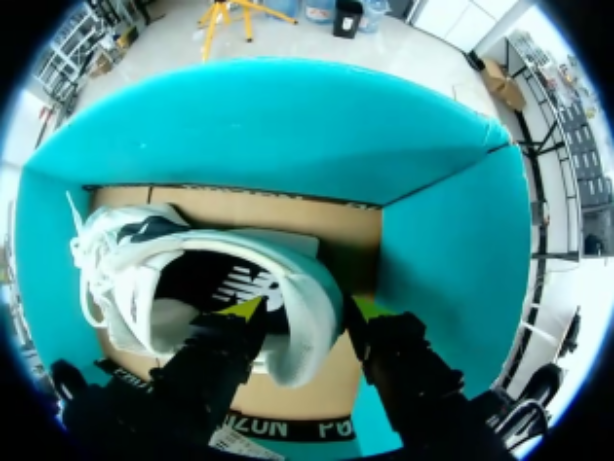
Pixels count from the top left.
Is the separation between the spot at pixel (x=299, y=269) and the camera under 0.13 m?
Yes.
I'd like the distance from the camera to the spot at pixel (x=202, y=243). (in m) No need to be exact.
0.09 m.
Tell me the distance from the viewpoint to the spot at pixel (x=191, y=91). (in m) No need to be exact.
0.05 m.
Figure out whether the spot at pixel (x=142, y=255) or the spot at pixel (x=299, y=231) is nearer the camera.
The spot at pixel (x=142, y=255).
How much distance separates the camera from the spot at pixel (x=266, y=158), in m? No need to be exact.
0.10 m.
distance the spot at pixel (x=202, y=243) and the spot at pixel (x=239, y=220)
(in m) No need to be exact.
0.09 m.
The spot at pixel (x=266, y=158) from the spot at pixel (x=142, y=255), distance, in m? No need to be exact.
0.08 m.
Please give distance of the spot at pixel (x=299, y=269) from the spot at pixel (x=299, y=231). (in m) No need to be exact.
0.09 m.
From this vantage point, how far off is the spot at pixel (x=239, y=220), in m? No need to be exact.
0.18 m.
